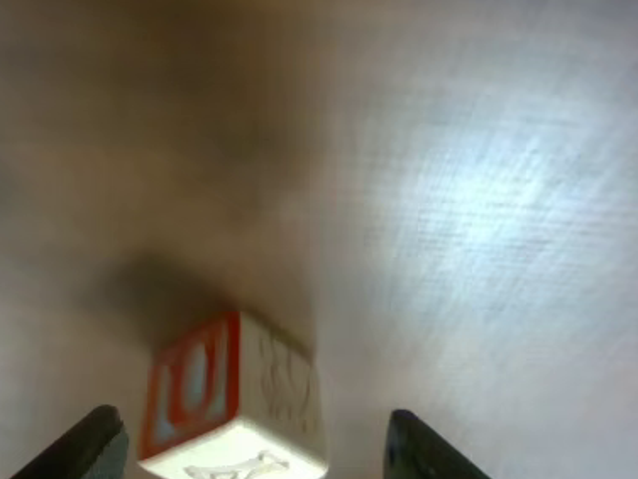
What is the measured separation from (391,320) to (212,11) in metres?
0.082

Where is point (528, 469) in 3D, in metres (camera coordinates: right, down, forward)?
(0.069, 0.077, 0.192)

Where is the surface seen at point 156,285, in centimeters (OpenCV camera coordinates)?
(-3.6, 1.0, 11.8)

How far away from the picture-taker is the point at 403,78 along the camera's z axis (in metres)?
0.091

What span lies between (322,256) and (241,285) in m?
0.019

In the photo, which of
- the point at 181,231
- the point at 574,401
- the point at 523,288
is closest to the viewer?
the point at 181,231

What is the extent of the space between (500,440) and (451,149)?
0.113 meters

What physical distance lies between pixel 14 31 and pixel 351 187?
62 mm

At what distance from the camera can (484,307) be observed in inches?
5.18

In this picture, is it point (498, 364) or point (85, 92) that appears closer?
point (85, 92)

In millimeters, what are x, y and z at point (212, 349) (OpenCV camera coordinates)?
(-23, 24, 116)

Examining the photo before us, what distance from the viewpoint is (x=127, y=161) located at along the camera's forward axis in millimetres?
96

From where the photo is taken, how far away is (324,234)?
0.367 ft

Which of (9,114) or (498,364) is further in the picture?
(498,364)

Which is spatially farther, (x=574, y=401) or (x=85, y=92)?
(x=574, y=401)

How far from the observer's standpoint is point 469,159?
0.103 meters

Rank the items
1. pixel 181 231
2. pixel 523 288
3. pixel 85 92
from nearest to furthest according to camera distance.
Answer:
pixel 85 92 < pixel 181 231 < pixel 523 288

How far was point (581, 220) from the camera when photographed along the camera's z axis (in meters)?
0.116

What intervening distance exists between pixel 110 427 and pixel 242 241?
1.73 inches

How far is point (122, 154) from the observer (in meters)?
0.095

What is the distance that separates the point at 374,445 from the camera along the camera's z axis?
6.84 inches

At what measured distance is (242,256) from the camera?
0.374 ft

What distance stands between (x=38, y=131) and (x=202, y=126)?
29 mm
